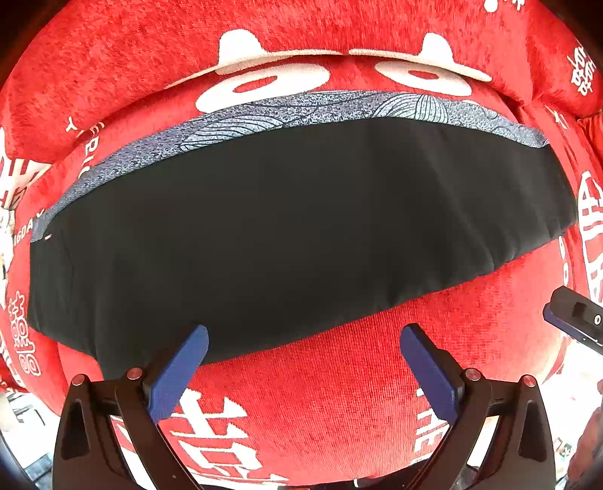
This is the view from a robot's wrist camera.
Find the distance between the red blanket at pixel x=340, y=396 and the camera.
15.3 cm.
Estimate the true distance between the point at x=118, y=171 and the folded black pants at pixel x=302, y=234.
20.4 cm.
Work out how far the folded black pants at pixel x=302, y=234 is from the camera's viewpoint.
15.3 cm.
